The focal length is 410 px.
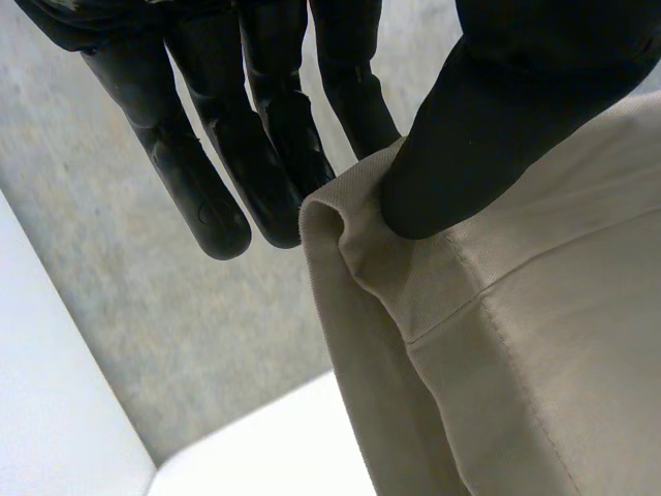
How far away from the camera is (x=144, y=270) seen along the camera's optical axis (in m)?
0.747

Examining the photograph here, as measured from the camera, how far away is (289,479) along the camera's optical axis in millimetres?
566

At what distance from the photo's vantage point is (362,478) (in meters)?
0.515

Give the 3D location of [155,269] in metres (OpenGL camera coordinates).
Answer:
(-0.327, -0.033, -0.750)

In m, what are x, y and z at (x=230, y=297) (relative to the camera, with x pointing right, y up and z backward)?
(-0.192, -0.087, -0.775)

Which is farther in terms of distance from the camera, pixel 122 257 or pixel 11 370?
pixel 122 257

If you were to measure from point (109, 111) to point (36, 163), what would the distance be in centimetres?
15.7

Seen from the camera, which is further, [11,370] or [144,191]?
[144,191]

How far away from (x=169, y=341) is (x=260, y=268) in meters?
0.218

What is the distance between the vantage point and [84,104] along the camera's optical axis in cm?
71.8

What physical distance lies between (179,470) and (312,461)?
0.278m

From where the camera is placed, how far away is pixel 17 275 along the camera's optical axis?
2.092ft

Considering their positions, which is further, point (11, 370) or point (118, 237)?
point (118, 237)

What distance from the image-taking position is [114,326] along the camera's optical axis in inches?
29.27

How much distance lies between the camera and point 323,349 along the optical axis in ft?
2.659

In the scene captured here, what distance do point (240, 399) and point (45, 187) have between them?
52.5cm

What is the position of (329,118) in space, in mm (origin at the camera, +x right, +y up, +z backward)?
(-3, 260, -792)

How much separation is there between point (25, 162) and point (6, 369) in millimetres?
370

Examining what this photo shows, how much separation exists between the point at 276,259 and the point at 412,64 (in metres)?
0.480

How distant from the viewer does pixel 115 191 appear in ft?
2.404

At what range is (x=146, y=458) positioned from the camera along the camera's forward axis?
72.9 cm
